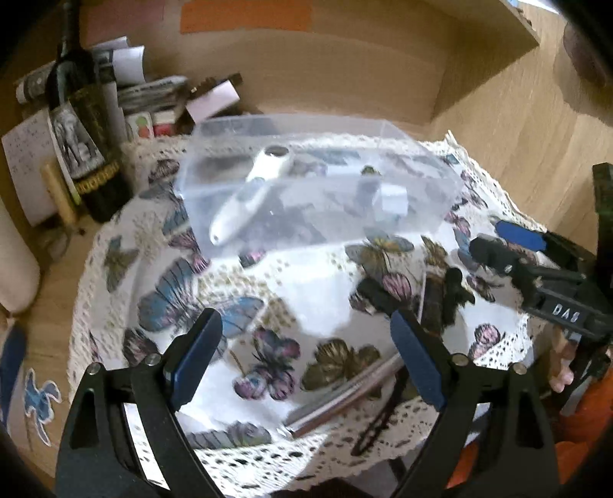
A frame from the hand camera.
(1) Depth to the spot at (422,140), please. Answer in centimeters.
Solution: Its depth is about 47.6 centimeters.
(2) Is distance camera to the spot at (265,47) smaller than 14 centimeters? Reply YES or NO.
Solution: NO
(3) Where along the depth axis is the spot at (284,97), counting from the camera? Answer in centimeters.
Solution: I'd say 34.7 centimeters.
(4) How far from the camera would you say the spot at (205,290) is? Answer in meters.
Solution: The spot at (205,290) sits about 0.166 meters away.
